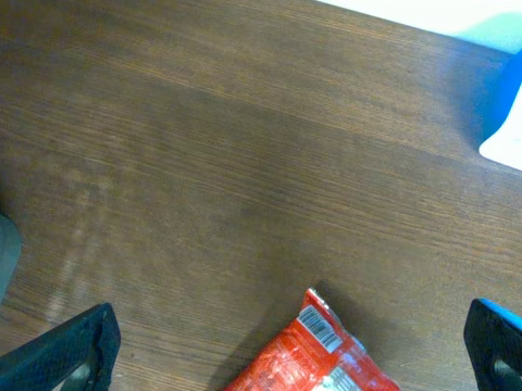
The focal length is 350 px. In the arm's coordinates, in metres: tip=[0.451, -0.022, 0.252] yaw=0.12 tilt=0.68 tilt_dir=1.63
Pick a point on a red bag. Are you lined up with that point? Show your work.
Red bag: pixel (313, 358)
Going straight down, the gripper lands at: (280, 288)
Offset right in the picture ≈ 0.028 m
Offset up in the picture ≈ -0.057 m
Picture right, in the arm's axes = (cos(yaw), sin(yaw)) = (cos(0.12), sin(0.12)) = (0.993, 0.120)
Picture up, in the arm's axes = (-sin(yaw), cos(yaw)) = (-0.120, 0.993)
Move = offset right × picture right + offset up × picture up = 0.028 × (0.993, 0.120) + (-0.057) × (-0.120, 0.993) = (0.035, -0.053) m
Goal = tip + move = (0.451, -0.022) + (0.035, -0.053) = (0.486, -0.075) m
Distance to move = √(0.035² + (-0.053)²) = 0.064 m
Lined up (within 0.02 m)? 0.064 ≥ 0.02, so no
